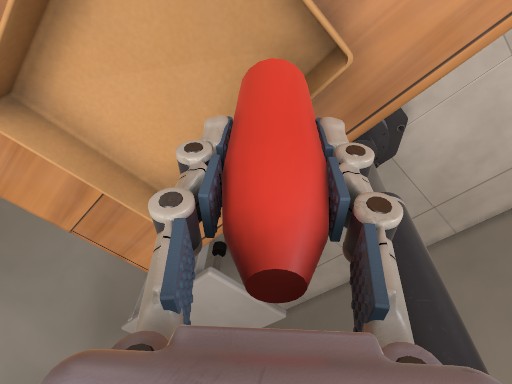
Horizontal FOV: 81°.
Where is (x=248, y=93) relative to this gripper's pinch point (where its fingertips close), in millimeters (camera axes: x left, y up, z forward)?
(12, 33, 13)

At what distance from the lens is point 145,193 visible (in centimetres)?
34.9

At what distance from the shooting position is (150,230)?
1.390 feet

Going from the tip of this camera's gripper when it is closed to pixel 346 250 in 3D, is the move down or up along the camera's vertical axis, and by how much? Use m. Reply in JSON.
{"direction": "down", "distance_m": 0.037}

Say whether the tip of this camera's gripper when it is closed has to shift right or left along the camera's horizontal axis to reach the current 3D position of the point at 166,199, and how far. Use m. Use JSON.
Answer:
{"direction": "left", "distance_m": 0.037}

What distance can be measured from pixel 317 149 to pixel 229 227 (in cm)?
4.7

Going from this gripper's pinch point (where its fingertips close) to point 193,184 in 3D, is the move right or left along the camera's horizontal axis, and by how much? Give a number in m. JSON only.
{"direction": "left", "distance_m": 0.030}

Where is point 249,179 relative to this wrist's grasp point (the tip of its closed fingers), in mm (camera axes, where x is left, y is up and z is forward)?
(10, -12, -40)

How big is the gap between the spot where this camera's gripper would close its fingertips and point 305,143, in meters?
0.029

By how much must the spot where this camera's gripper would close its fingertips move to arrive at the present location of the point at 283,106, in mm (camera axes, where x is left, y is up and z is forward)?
(-4, 20, -9)

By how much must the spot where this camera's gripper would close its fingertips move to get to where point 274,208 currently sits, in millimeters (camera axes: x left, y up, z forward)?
(2, -21, -50)

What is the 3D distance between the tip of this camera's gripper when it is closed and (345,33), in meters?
0.177

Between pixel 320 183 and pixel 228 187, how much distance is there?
0.105ft

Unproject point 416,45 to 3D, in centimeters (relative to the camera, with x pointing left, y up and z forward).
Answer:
(-13.7, 12.5, 25.7)

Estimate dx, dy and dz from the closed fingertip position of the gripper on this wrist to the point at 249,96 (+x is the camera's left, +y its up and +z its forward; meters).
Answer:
(0.011, 0.030, 0.008)

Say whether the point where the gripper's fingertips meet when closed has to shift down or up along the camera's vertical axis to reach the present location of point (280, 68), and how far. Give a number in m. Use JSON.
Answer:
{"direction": "up", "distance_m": 0.052}

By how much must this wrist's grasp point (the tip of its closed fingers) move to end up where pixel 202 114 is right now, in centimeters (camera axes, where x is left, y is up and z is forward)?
(6.2, 6.1, 16.3)

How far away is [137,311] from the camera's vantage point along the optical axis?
1041 millimetres

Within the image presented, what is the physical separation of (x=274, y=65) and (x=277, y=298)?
130mm

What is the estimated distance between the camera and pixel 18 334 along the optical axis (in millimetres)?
1145
